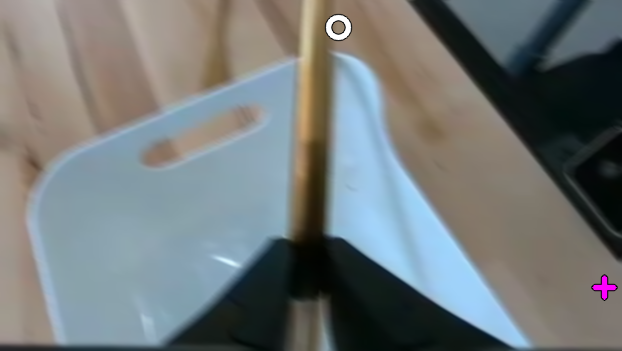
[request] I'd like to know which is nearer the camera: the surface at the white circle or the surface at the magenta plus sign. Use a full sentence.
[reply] Weighing the surface at the white circle against the surface at the magenta plus sign for camera distance, the nearer is the surface at the magenta plus sign.
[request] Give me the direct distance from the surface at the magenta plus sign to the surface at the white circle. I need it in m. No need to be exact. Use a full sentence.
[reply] The surface at the magenta plus sign and the surface at the white circle sit about 0.20 metres from each other.
